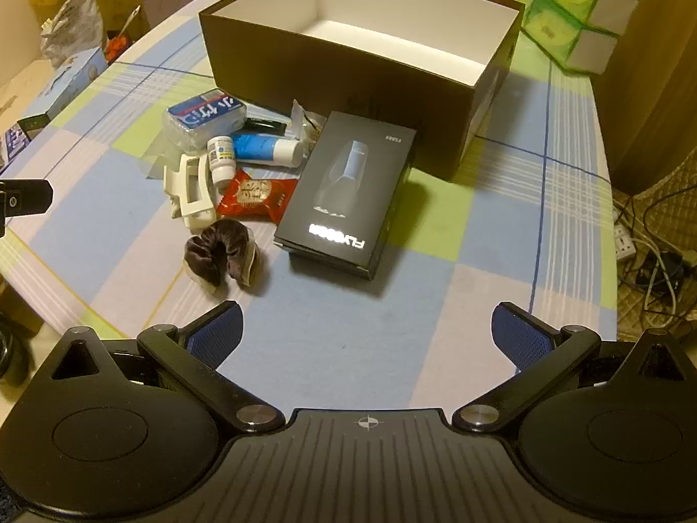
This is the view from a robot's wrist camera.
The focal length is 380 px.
Question: Tell me the distance from the camera to the white clip.
A. 33.5 cm
B. 21.2 cm
Answer: A

Question: Which lies at the greater depth: the black box located at x=347, y=193 or the little bottle?
A. the black box
B. the little bottle
Answer: B

Question: Width across the black box located at x=347, y=193, please.
A. 11.2 cm
B. 8.0 cm
C. 15.8 cm
Answer: B

Question: Which sits further from the lens, the soft scrunchie or the swab box located at x=206, y=115?
A. the swab box
B. the soft scrunchie
Answer: A

Question: Out of the big bin and the table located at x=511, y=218, which is closer in?
A. the big bin
B. the table
Answer: B

